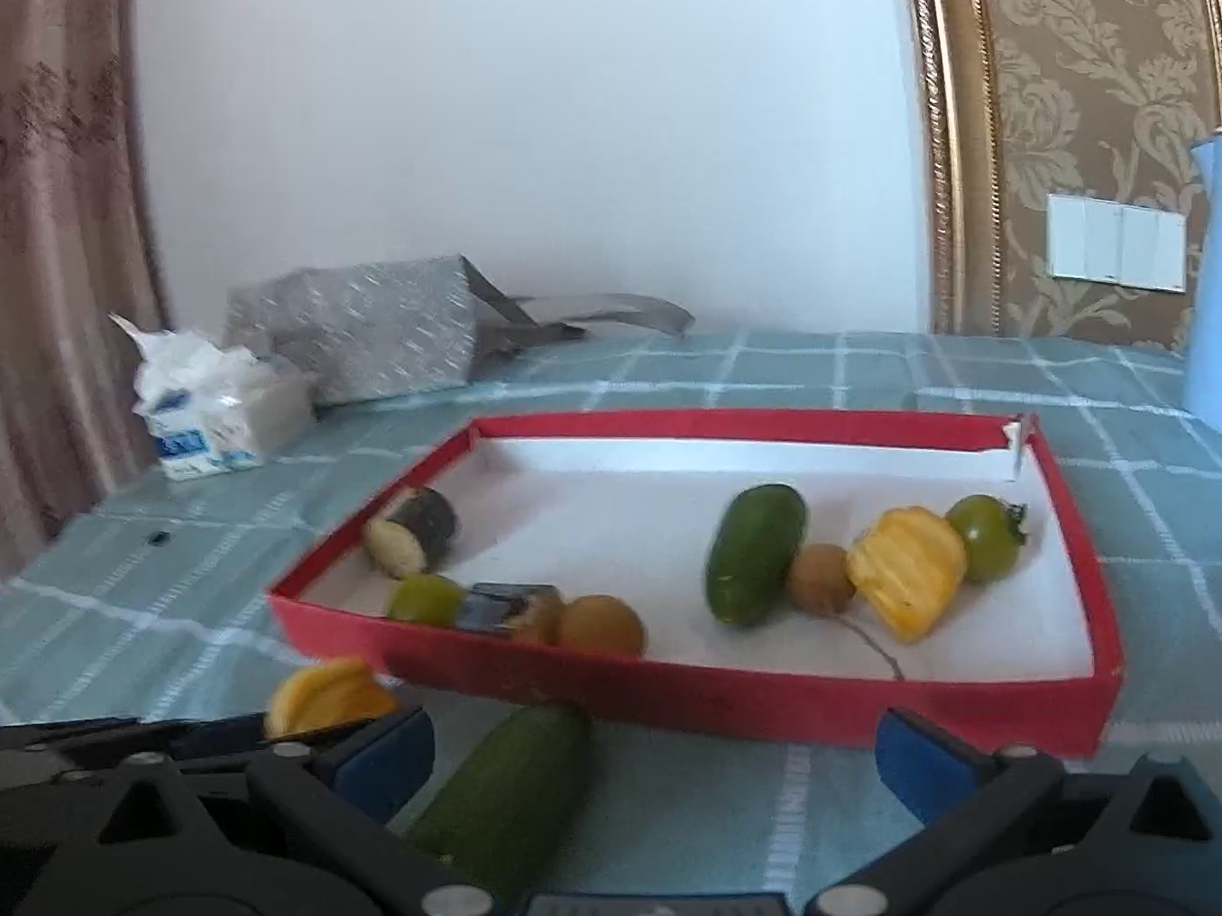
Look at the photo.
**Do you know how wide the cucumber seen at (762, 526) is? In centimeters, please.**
3.0

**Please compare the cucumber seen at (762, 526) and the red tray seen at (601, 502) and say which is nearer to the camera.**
cucumber

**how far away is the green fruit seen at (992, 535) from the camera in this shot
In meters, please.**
0.231

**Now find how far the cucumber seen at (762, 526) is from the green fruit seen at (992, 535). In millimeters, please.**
90

